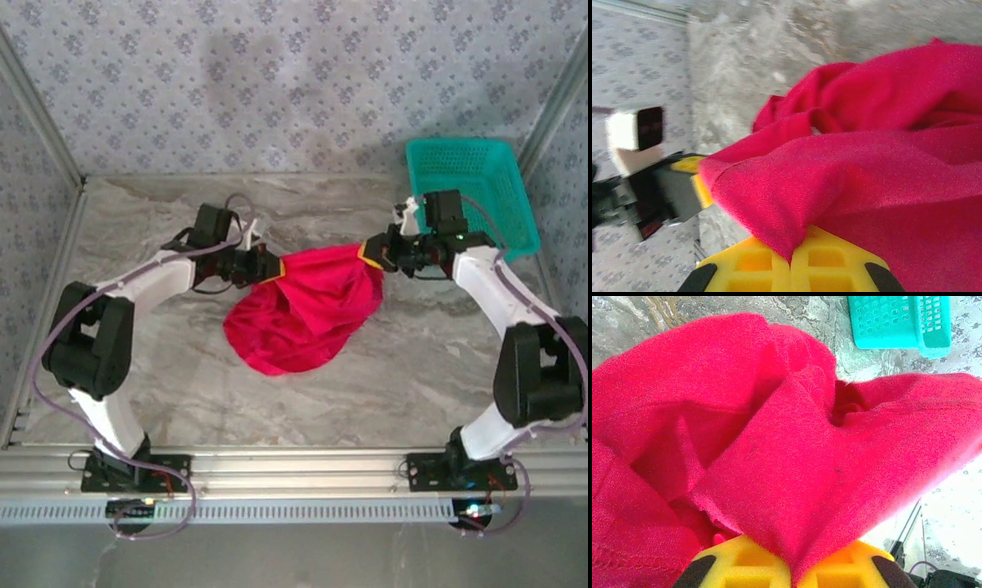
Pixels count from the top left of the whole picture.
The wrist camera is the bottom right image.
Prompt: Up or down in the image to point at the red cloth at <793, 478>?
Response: Up.

